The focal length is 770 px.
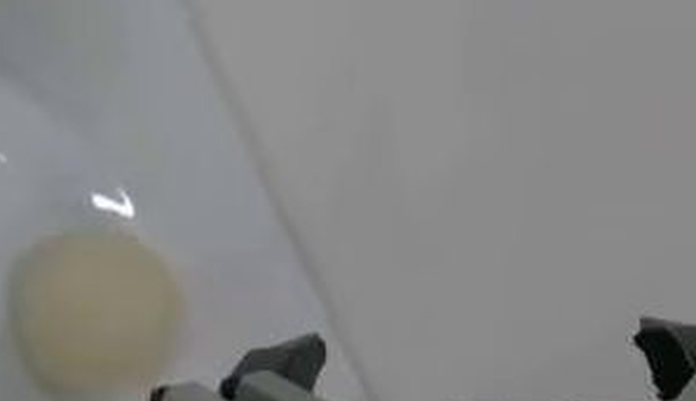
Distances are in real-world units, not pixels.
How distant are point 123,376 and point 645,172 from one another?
34.0 centimetres

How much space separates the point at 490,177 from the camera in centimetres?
54.4

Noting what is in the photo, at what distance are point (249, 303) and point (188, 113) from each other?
0.147m

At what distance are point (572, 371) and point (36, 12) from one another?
42.7 cm

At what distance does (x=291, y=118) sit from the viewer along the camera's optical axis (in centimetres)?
61.0

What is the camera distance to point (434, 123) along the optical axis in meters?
0.555

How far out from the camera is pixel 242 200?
601 mm

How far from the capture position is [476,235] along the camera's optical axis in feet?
1.830

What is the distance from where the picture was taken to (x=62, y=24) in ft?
1.674

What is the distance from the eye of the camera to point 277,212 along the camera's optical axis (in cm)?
63.3

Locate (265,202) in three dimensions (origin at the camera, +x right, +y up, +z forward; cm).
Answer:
(-6.3, -0.1, 62.8)

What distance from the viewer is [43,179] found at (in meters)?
0.438

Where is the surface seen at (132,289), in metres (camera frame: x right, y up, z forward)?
(-0.121, -0.050, 0.462)

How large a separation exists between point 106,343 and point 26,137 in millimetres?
119

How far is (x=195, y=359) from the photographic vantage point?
0.487m

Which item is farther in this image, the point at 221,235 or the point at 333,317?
the point at 333,317

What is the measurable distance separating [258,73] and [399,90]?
121 mm

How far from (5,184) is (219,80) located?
0.248 meters

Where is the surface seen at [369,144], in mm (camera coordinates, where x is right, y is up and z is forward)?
(18, 43, 583)
